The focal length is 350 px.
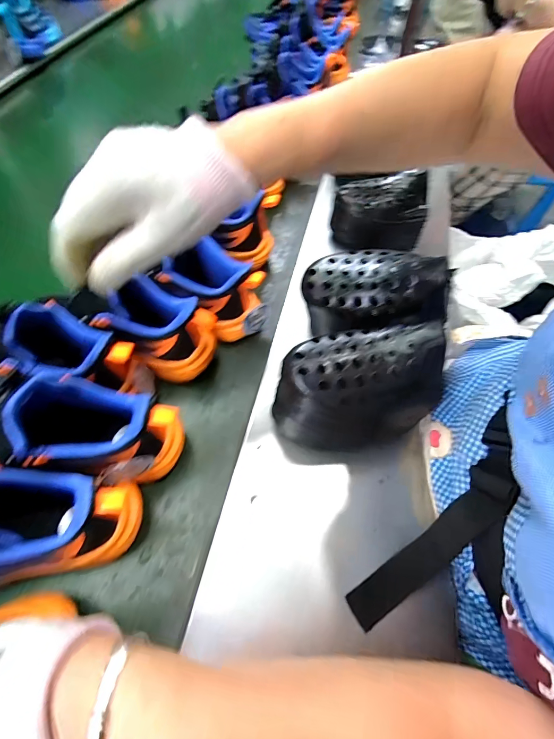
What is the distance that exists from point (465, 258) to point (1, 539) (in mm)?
975

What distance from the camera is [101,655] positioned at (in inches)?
7.61

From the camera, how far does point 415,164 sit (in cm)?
28.7

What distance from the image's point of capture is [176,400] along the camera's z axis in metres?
0.436

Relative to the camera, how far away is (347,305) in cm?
34.5

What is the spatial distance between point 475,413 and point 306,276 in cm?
22.0

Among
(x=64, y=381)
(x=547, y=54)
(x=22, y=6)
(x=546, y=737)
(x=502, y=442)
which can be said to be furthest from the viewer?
(x=22, y=6)

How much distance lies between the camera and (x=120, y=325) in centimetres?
37.6

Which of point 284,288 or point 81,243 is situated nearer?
point 81,243

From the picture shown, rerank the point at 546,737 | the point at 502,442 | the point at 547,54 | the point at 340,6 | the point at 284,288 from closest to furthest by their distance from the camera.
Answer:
the point at 546,737
the point at 547,54
the point at 502,442
the point at 284,288
the point at 340,6

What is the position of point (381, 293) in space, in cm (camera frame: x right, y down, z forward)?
(9.9, -7.2, 32.8)

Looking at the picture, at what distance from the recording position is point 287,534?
0.350m

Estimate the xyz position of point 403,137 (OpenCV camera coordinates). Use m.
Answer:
(0.093, -0.171, 0.255)

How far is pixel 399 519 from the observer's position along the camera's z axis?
367 millimetres

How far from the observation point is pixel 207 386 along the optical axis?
45.0 cm

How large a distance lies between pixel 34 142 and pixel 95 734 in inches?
52.66

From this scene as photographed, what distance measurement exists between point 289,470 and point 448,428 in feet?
0.560

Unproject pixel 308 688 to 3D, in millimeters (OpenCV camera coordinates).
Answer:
(18, 178, 195)

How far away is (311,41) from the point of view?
86.1 centimetres

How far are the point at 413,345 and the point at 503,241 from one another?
0.711m

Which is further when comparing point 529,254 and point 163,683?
point 529,254

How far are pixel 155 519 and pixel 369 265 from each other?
34.4 centimetres
